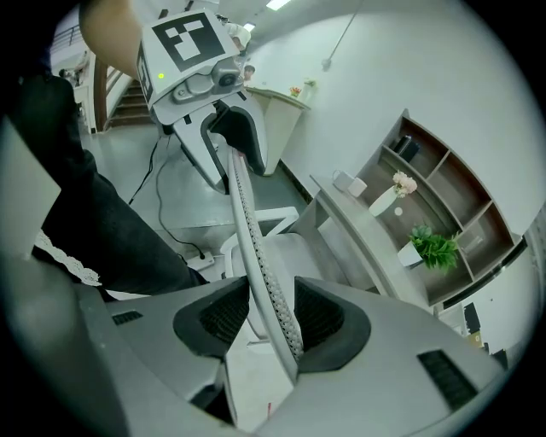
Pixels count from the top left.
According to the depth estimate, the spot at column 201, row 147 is 113 millimeters from the camera.
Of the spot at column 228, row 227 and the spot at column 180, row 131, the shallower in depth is the spot at column 180, row 131.
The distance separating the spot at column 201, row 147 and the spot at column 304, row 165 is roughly 1278 millimeters.
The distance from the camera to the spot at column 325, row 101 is 916 millimeters.
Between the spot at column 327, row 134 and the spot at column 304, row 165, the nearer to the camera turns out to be the spot at column 327, row 134.
